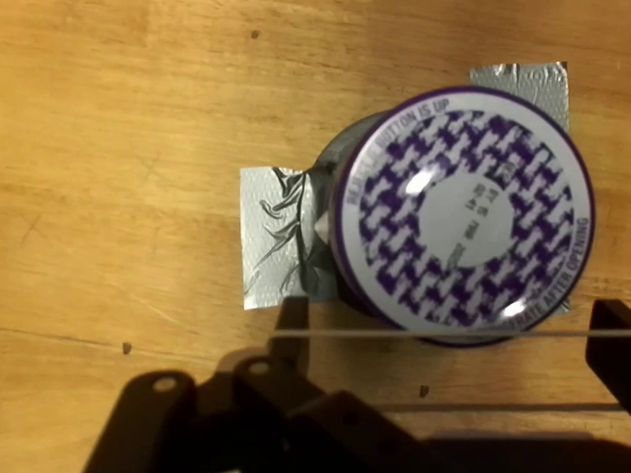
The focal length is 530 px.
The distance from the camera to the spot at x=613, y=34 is 25.5 cm.
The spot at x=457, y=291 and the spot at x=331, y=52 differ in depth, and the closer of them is the spot at x=457, y=291.
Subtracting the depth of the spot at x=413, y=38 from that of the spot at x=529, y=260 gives -12.9 cm.
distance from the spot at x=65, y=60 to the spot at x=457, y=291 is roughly 23.3 cm
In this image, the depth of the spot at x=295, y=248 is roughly 26.9 cm.
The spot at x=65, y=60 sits 27.0 cm from the camera.
